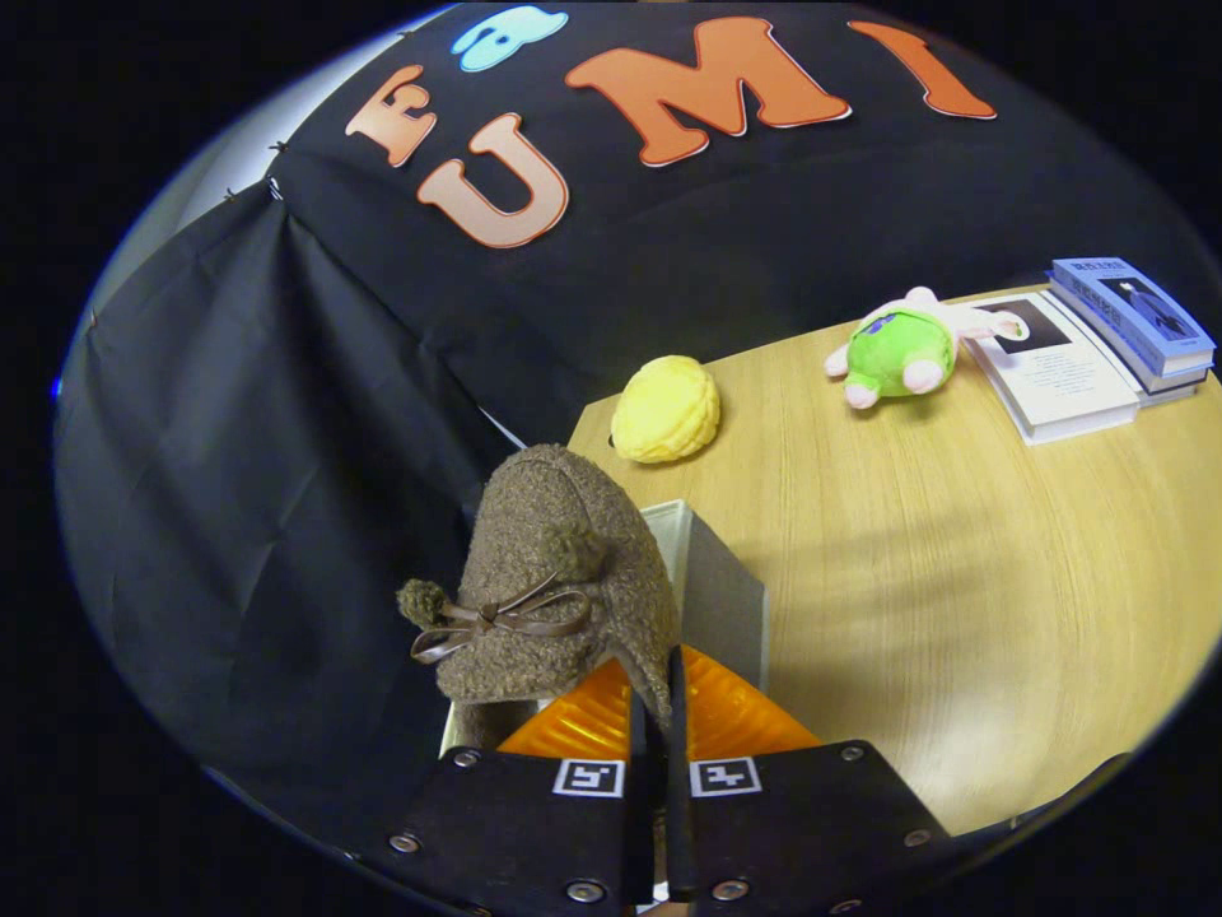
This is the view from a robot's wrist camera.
Operator: If y increases upward from the bottom of the image, is the y of the yellow knitted ball minus the y of the brown fuzzy shoe negative or positive?
Robot: positive
Operator: If the picture were mirrored top-to-bottom, would the brown fuzzy shoe then sit nearer the top edge than the yellow knitted ball?
Robot: yes
